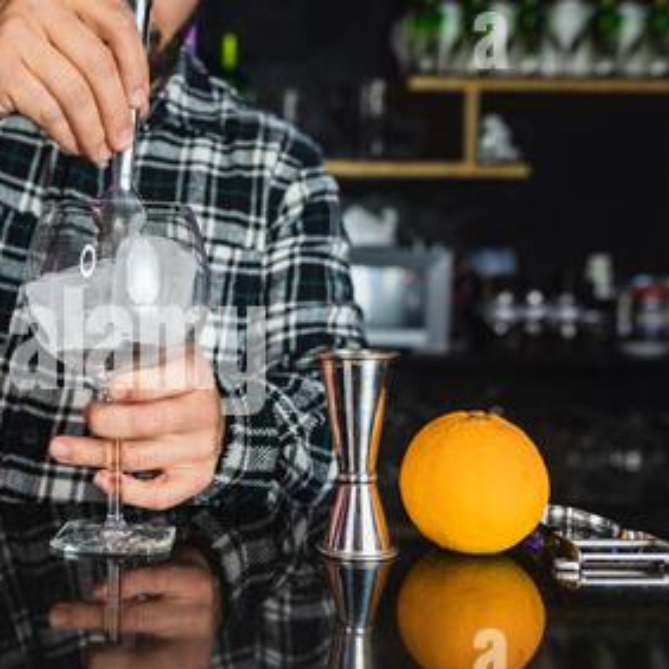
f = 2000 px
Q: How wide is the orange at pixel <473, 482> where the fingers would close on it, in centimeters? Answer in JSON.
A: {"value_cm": 7.6}
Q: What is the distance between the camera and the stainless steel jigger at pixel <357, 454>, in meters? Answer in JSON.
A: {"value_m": 1.104}
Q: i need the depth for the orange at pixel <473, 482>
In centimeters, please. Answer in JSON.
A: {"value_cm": 108.7}
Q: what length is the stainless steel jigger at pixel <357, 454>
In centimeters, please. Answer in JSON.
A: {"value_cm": 11.5}
